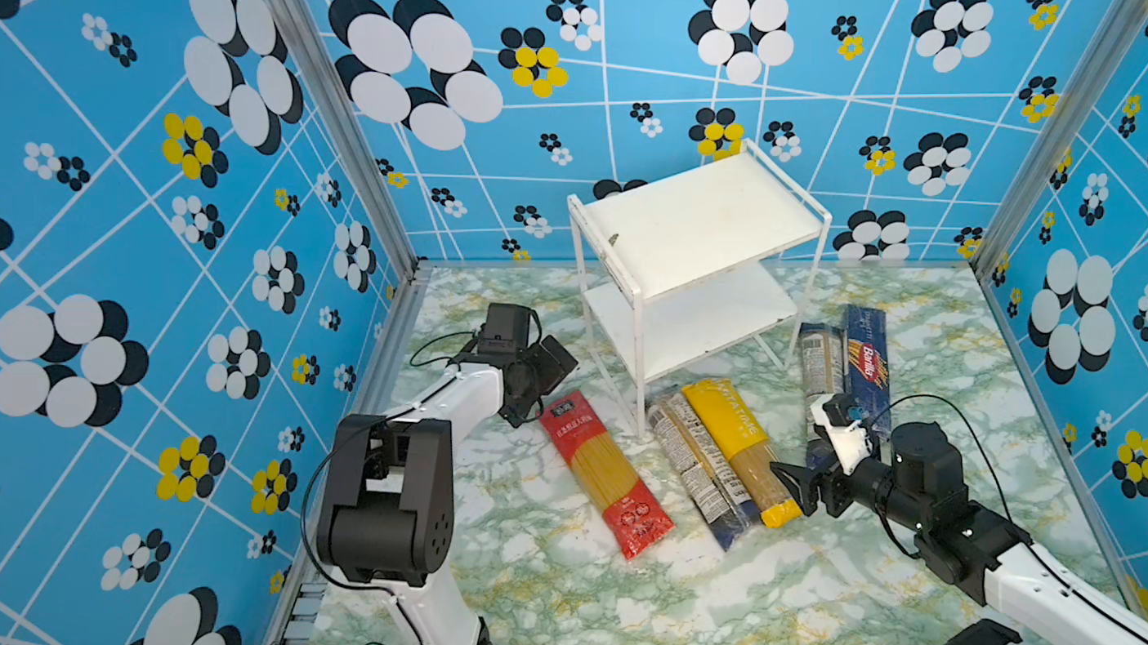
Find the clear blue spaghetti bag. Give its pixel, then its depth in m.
(682, 438), 0.942 m
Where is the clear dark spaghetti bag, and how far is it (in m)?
(823, 347), 1.055 m
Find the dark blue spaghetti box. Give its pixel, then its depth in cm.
(859, 323), 108.3 cm
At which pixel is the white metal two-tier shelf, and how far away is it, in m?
(681, 266), 0.766 m
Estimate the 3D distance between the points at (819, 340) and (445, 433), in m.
0.725
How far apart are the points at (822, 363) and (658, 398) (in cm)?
28.9
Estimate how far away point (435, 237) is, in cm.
122.2
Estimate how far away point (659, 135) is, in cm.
104.8
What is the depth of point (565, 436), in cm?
95.1
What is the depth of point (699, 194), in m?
0.856
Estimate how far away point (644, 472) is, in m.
0.942
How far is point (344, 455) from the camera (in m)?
0.498
